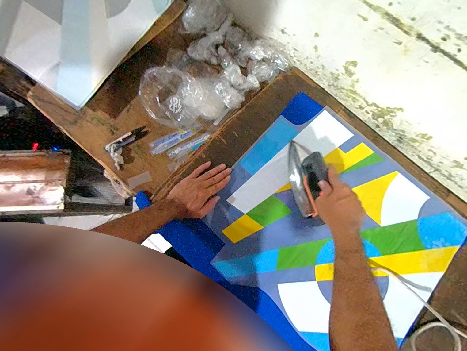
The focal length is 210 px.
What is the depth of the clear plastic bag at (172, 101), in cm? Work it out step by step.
Edges: (138, 94), (202, 95)
Physical span ≈ 18.3 cm
Span in pixels = √((202 − 138)² + (95 − 94)²) = 64 px
Distance = focal length × physical span / span in pixels = 210 × 18.3 / 64 = 60.0 cm
